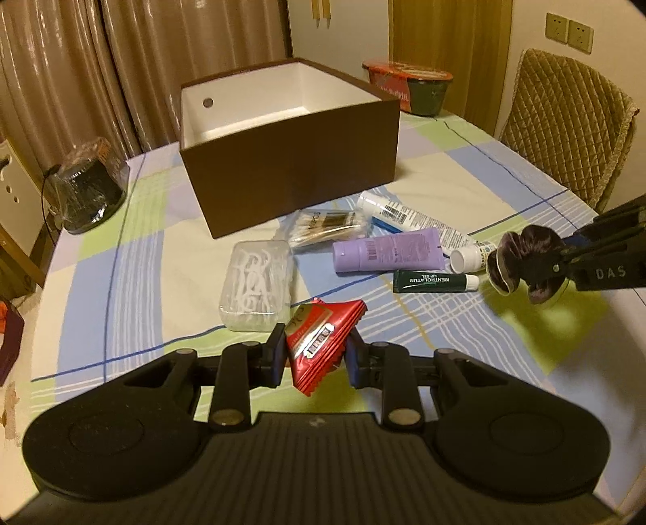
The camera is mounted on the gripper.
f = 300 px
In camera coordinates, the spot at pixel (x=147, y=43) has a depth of 89.3 cm.
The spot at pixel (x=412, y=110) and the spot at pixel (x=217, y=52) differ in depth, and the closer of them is the spot at pixel (x=412, y=110).
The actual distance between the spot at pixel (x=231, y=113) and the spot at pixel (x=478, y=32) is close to 73.8 cm.
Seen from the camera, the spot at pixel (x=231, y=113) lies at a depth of 52.7 cm.
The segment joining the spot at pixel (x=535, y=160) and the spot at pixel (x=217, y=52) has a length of 131.4 cm.
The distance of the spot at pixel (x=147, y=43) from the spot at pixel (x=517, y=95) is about 143.3 cm.
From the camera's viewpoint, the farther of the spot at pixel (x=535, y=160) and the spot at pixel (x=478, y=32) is the spot at pixel (x=535, y=160).
